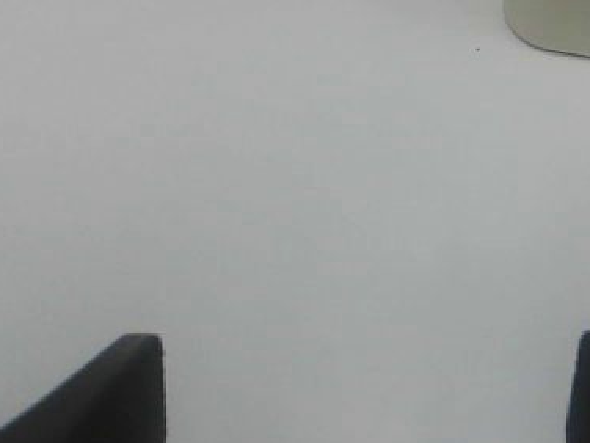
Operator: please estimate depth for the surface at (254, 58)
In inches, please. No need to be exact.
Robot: 17in
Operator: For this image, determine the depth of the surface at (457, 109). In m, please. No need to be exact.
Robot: 0.42m
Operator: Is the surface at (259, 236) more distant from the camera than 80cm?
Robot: nope
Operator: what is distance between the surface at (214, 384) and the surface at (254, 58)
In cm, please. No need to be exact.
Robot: 19cm
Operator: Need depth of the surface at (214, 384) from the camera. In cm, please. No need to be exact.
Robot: 34cm
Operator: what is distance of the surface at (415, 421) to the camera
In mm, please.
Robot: 326mm
